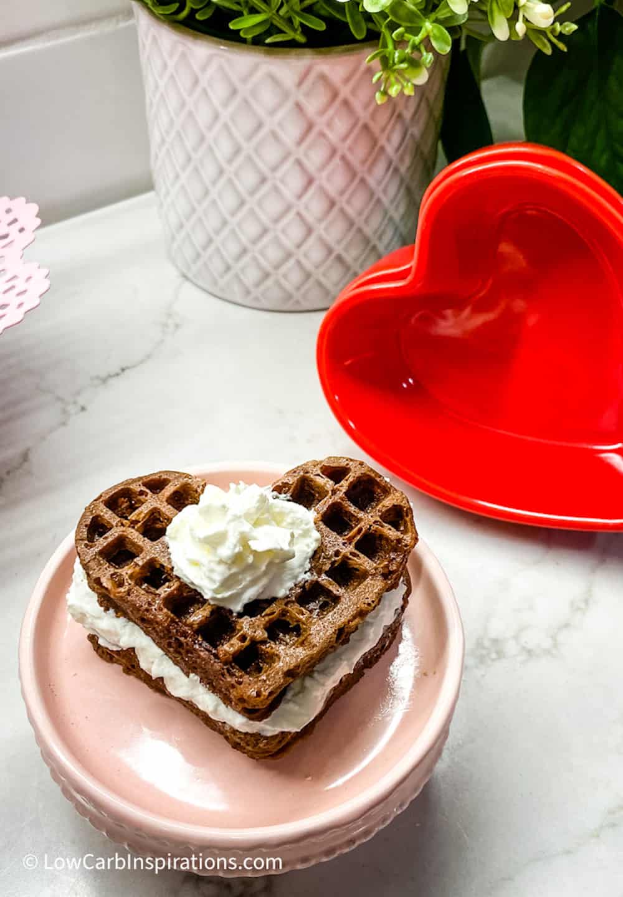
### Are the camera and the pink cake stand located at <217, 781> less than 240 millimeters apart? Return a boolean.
False

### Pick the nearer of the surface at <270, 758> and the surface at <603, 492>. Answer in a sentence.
The surface at <270, 758> is closest.

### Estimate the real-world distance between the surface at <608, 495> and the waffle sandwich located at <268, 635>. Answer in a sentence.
They're about 166 millimeters apart.

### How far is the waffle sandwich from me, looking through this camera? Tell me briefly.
405 millimeters or so.

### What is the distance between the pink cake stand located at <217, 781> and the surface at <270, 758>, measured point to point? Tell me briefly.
17 millimeters

